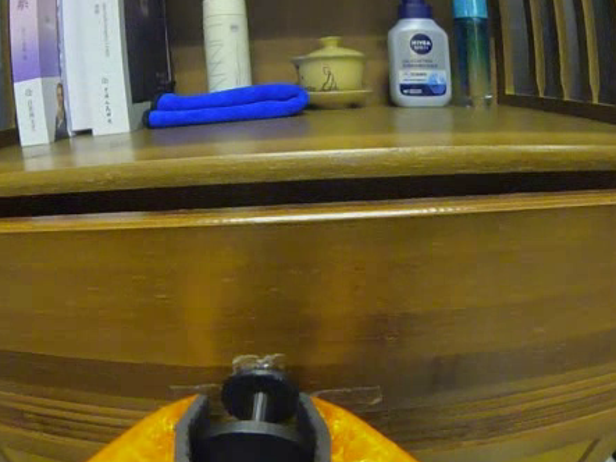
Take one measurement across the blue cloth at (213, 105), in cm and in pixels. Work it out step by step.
Actual span: about 13.2 cm
Endpoints: (149, 111), (306, 98)
Span in the image = sqrt((306 - 149)^2 + (111 - 98)^2) = 158 px
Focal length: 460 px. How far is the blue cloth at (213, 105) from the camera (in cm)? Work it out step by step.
Depth = focal length * actual span / span in the image = 460 * 13.2 / 158 = 38.4 cm
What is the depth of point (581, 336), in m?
0.14
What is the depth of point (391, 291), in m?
0.13
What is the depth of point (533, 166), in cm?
17.7
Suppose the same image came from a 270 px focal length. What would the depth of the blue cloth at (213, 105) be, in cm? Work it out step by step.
Depth = focal length * actual span / span in the image = 270 * 13.2 / 158 = 22.6 cm
